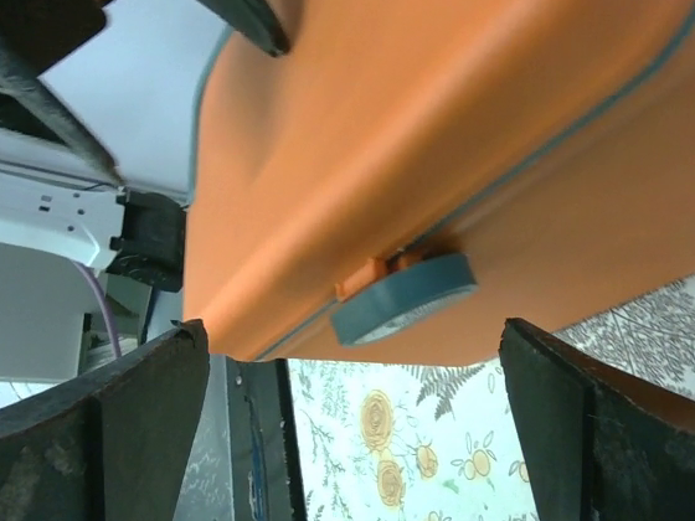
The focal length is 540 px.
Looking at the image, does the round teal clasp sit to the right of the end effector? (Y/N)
Y
